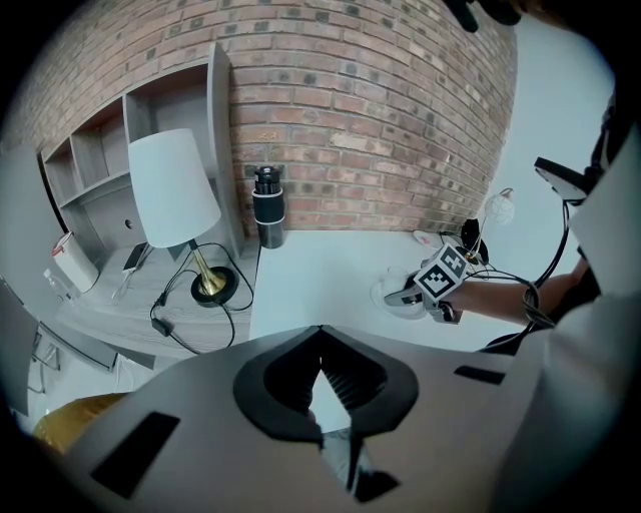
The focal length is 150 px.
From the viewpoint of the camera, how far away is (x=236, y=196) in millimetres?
454

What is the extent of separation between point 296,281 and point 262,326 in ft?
0.498

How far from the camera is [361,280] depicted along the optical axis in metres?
0.443

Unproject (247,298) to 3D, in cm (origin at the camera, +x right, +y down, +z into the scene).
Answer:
(-18.9, 11.8, 37.3)

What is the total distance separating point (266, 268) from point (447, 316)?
1.576 ft

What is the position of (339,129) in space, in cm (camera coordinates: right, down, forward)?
(6.4, -39.1, 39.5)

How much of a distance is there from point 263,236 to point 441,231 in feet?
3.261

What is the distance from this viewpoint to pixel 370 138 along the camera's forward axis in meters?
0.422

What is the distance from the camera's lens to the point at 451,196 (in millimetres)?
627

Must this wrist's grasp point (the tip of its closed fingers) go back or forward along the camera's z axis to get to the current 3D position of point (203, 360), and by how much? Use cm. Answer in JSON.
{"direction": "back", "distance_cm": 5.6}

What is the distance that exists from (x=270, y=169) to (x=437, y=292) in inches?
18.88

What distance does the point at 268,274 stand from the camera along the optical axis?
42.1 cm

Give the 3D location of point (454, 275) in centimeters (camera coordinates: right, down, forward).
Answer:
(23.1, 3.6, 20.5)

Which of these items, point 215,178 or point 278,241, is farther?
point 278,241

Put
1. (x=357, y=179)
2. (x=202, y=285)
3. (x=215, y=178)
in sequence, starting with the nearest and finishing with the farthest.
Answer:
(x=215, y=178) < (x=202, y=285) < (x=357, y=179)

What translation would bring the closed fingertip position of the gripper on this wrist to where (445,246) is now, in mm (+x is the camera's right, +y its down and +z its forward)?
(227, -66, 123)

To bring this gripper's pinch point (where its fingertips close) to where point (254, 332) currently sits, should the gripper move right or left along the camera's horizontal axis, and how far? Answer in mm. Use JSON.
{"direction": "left", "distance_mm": 146}

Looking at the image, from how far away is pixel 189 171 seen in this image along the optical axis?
18.4 cm

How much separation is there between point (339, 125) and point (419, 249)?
591 mm

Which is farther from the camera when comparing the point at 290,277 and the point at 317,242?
the point at 317,242

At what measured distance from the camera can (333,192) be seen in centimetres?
53.6

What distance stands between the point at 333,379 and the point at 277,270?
374mm

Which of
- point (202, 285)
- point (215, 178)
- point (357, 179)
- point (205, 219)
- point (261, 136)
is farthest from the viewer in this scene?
point (357, 179)

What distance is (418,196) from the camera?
60.1 cm

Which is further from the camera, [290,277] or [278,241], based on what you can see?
[278,241]

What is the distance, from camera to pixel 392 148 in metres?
0.452

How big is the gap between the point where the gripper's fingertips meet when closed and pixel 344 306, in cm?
27.6
